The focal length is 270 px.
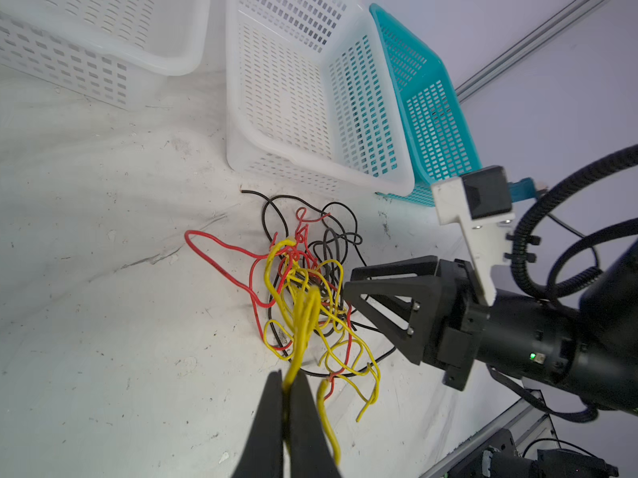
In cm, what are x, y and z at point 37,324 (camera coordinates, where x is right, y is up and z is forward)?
(-20.8, -5.9, 17.5)

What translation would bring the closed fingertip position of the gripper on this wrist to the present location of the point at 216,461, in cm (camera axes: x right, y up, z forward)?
(-7.7, -13.0, 13.1)

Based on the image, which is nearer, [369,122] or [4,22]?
[4,22]

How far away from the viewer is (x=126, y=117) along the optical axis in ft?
0.847

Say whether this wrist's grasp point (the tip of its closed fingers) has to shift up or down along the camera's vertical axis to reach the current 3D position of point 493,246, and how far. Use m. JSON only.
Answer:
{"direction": "up", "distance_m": 0.045}

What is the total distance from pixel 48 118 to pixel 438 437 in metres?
0.591

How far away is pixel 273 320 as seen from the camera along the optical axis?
29.6 cm

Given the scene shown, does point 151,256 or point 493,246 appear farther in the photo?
point 151,256

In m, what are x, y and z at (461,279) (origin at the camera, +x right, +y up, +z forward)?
(0.112, -0.030, 0.232)

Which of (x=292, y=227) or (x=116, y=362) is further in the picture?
(x=292, y=227)

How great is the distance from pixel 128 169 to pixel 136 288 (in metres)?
0.111

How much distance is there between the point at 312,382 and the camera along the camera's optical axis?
0.308 m

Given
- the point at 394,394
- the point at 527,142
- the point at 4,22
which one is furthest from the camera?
the point at 527,142

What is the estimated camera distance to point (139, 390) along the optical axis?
0.203 metres

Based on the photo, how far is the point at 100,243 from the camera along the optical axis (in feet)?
0.701

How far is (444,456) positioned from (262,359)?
32.0 cm

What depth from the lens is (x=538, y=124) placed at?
27.46 inches

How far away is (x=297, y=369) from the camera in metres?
0.091

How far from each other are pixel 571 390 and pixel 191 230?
0.330 metres

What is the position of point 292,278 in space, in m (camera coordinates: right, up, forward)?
(-0.033, -0.042, 0.311)

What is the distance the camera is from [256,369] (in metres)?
0.271

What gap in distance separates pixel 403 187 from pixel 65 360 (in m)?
0.368

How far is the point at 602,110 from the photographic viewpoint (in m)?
0.622

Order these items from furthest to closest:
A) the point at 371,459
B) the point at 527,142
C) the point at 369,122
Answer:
the point at 527,142 > the point at 369,122 > the point at 371,459

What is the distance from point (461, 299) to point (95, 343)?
285 mm

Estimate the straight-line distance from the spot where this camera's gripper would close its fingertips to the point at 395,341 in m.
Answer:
0.164

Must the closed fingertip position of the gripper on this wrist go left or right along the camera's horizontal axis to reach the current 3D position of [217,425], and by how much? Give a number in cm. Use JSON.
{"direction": "left", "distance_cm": 8.0}
